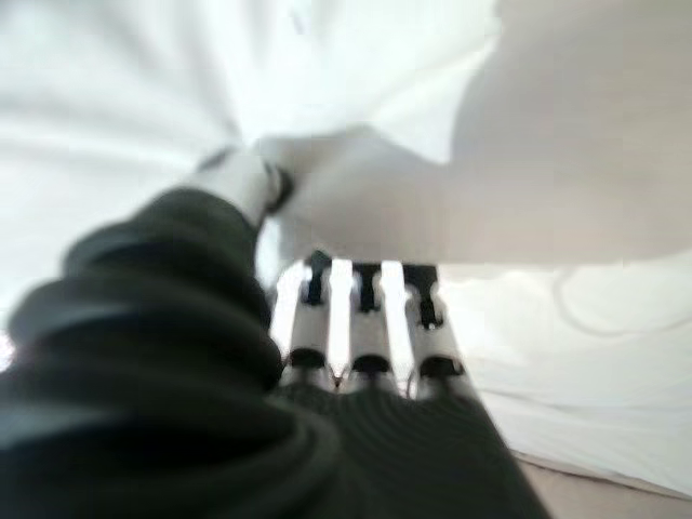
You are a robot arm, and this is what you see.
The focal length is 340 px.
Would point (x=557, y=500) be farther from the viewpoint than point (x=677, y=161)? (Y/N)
Y
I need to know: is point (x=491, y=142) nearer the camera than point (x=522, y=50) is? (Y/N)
N
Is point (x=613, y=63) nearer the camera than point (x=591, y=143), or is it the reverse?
point (x=613, y=63)
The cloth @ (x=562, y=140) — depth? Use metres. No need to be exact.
approximately 0.21 meters
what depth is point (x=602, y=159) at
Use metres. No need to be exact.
approximately 0.21 meters
